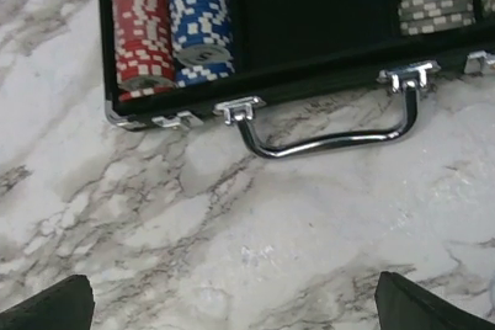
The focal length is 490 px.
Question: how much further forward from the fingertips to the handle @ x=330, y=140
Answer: 0.160 metres

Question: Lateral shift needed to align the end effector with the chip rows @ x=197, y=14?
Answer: left: 0.027 metres

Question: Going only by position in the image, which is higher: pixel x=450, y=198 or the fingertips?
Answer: pixel x=450, y=198

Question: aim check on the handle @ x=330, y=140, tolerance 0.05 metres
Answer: no

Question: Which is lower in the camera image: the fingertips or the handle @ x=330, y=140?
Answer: the fingertips

